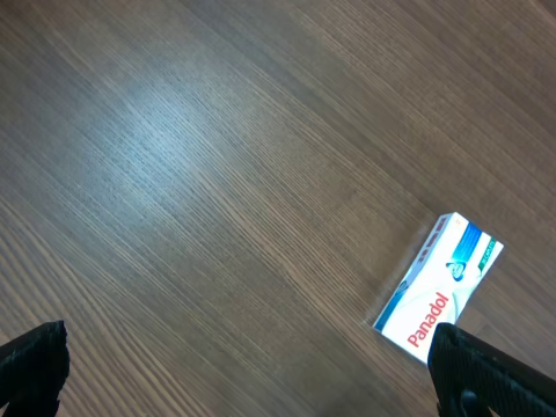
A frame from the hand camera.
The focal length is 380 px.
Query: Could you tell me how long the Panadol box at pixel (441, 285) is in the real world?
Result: 12.0 cm
